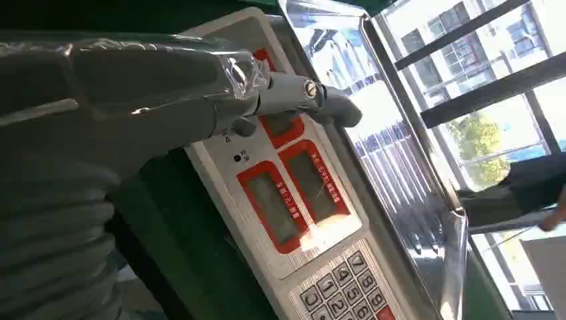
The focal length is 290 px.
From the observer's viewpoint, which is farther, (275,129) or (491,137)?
(491,137)

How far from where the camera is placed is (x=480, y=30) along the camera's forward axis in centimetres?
232.7

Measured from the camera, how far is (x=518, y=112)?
233.8 cm

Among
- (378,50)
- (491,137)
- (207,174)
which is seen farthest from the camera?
(491,137)

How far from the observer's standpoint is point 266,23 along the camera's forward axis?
0.657 feet

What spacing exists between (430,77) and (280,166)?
2.882 meters

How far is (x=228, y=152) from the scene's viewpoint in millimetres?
185

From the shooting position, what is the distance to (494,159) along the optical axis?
8.369 feet

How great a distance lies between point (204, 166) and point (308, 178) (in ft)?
0.232

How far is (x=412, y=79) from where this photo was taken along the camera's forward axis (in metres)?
2.703

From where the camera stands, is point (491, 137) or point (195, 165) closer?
point (195, 165)

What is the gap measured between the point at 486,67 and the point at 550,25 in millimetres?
450

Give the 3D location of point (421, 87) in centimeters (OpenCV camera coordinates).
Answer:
(126.6, -70.8, 269.4)

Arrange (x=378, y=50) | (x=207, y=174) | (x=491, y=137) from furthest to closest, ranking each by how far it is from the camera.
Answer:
1. (x=491, y=137)
2. (x=378, y=50)
3. (x=207, y=174)

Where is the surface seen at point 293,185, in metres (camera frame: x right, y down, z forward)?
(0.004, 0.017, 0.196)

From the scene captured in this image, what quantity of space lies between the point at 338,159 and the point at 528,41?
287.0 cm

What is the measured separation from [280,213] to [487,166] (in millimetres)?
3017

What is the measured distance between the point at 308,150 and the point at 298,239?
0.061m

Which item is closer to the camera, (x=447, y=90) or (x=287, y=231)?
(x=287, y=231)

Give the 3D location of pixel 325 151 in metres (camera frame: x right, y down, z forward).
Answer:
(0.027, -0.008, 0.207)

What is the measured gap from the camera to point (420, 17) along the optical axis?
2.484 m

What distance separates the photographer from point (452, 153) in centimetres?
271.8

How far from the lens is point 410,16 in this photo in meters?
2.515
